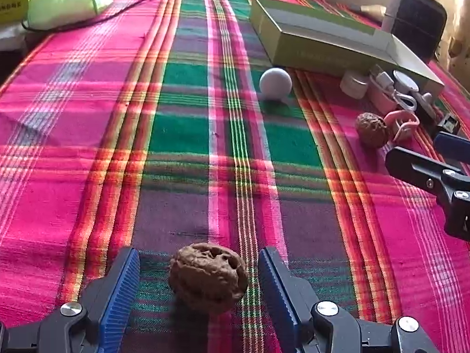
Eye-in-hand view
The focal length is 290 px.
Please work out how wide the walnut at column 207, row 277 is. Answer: 3.1 cm
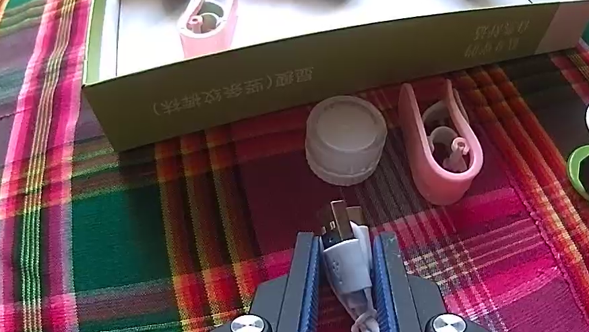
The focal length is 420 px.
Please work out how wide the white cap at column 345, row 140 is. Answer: 2.7 cm
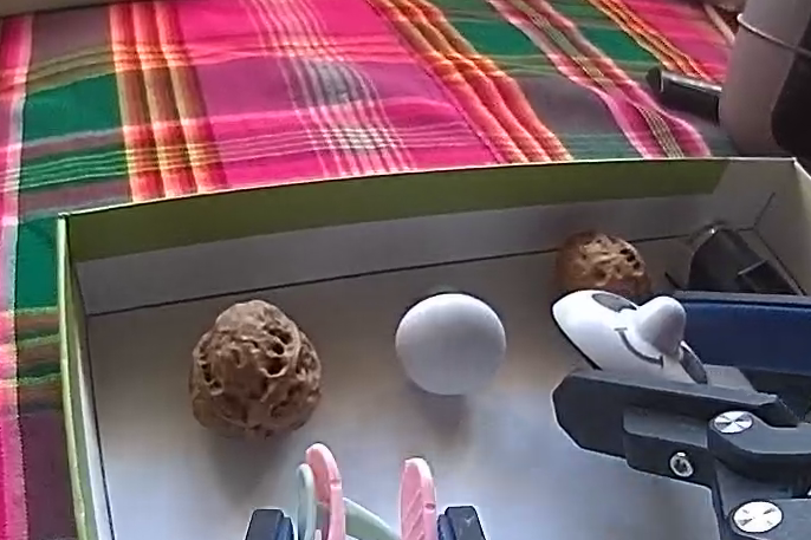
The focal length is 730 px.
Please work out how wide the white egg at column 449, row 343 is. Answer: 2.6 cm
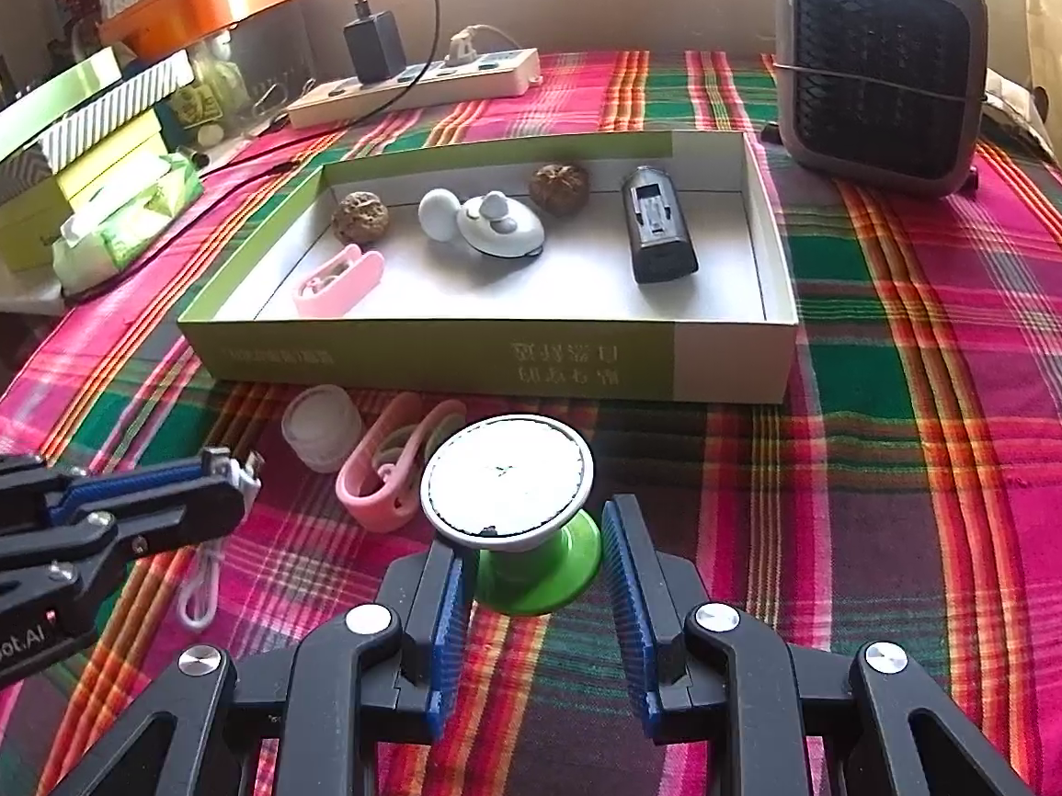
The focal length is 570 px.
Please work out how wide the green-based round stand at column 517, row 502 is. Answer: 2.8 cm
